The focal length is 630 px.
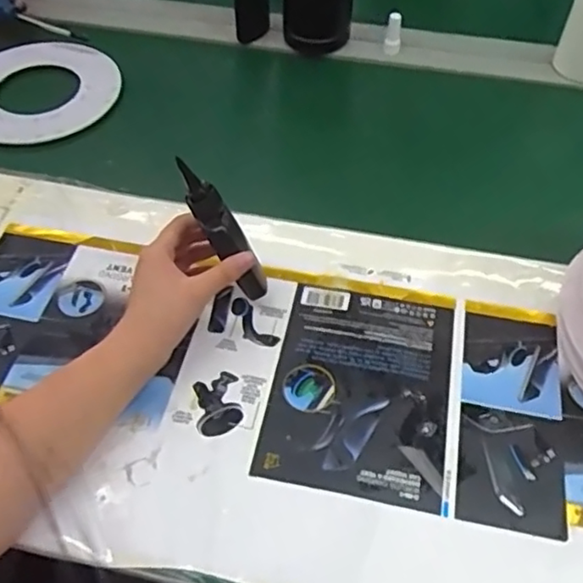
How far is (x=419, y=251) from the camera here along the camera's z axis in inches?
23.95

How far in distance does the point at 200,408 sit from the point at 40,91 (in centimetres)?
49.5

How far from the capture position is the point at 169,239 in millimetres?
510

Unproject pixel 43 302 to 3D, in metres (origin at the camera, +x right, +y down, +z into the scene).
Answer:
(-0.225, 0.010, 0.572)

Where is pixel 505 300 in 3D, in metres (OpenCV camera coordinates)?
(0.192, 0.008, 0.567)

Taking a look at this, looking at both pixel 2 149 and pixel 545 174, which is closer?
pixel 2 149

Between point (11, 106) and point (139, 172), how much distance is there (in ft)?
0.617

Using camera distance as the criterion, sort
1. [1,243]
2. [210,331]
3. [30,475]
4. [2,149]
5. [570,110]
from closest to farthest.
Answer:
[30,475]
[210,331]
[1,243]
[2,149]
[570,110]

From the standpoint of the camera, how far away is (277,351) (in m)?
0.540

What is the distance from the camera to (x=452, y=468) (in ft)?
1.567

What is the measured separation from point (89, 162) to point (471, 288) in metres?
0.441

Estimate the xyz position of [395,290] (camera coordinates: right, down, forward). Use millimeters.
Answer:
(95, -1, 577)

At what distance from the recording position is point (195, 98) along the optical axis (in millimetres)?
748

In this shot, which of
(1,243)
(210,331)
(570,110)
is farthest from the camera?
(570,110)

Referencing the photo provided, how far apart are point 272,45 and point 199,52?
9.9cm

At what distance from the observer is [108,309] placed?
0.570 metres

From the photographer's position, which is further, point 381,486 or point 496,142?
point 496,142

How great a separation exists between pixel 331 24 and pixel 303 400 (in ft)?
1.678

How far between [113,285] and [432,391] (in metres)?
0.301

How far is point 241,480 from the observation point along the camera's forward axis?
47.7 cm

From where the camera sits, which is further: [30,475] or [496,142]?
[496,142]

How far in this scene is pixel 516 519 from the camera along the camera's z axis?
0.456 meters

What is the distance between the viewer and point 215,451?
0.489m
